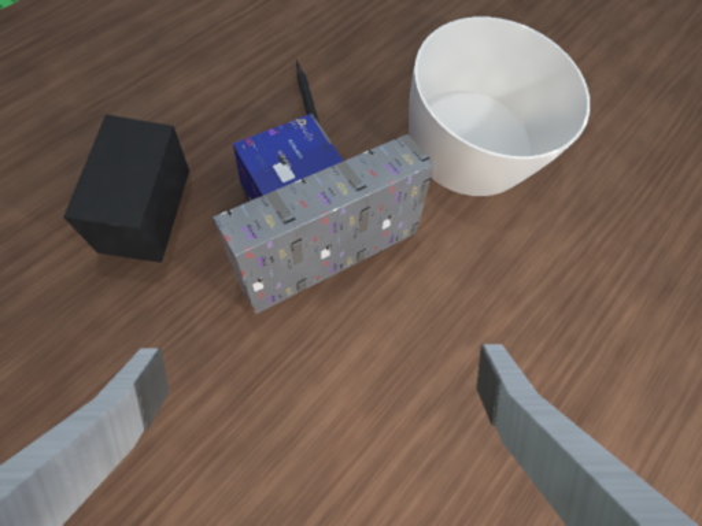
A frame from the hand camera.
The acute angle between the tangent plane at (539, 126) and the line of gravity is 12 degrees.
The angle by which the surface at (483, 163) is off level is 84 degrees.
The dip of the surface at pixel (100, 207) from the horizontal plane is 0 degrees.
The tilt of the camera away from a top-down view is 23 degrees.
